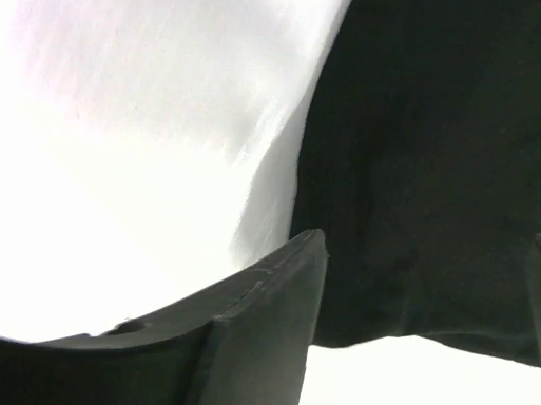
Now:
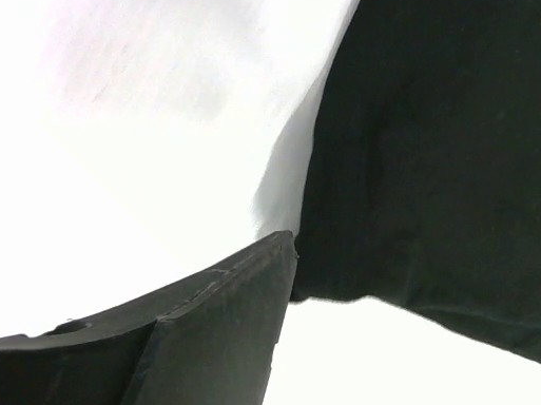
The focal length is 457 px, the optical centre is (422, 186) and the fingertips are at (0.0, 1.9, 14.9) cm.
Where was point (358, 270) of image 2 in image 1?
[348, 315]
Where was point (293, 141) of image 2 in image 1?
[275, 171]
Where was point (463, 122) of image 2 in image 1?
[462, 142]
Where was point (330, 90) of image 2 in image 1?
[315, 115]
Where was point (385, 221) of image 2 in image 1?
[377, 256]
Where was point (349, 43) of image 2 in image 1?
[334, 63]
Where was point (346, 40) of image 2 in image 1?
[331, 60]
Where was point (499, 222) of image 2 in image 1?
[501, 241]
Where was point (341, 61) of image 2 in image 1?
[325, 83]
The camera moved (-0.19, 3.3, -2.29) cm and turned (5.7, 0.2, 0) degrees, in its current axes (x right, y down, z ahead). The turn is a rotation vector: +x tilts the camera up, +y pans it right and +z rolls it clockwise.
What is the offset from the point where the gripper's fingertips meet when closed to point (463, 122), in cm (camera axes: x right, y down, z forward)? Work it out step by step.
Same point in image 1: (462, 142)
Lens distortion: small
Corrected for the turn = (462, 142) rotated by (-5.7, -0.2, 0) degrees = (460, 188)
Parallax in y = 188 - 122 = 66 px
Pixels from centre = 188 - 186 = 2 px
Depth = (focal length × move down - pixels from centre × move ahead) / parallax = (457 × 3.3 - 2 × (-2.29)) / 66 = (1508.1 - (-4.58)) / 66 = 1512.68 / 66 = 22.9 cm
Right of the camera = (x - centre x) × depth / focal length = (463 - 422) × 22.9 / 457 = 2.1 cm
Down from the camera = (y - centre y) × depth / focal length = (122 - 186) × 22.9 / 457 = -3.2 cm
From the fingertips = (right, down, depth) - fingertips = (2.1, -3.2, 22.9) - (0.0, 1.9, 14.9) = (2.1, -5.1, 8.0) cm
Would closing now pinch that exact spot? no
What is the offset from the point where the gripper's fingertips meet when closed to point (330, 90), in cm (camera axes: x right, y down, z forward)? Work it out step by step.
Same point in image 1: (315, 115)
Lens distortion: small
Corrected for the turn = (315, 115) rotated by (-5.7, -0.2, 0) degrees = (314, 161)
Parallax in y = 161 - 90 = 71 px
Pixels from centre = 161 - 186 = -25 px
Depth = (focal length × move down - pixels from centre × move ahead) / parallax = (457 × 3.3 - (-25) × (-2.29)) / 71 = (1508.1 - 57.25) / 71 = 1450.85 / 71 = 20.4 cm
Right of the camera = (x - centre x) × depth / focal length = (330 - 422) × 20.4 / 457 = -4.1 cm
Down from the camera = (y - centre y) × depth / focal length = (90 - 186) × 20.4 / 457 = -4.3 cm
From the fingertips = (right, down, depth) - fingertips = (-4.1, -4.3, 20.4) - (0.0, 1.9, 14.9) = (-4.1, -6.2, 5.5) cm
Would closing now pinch that exact spot? no
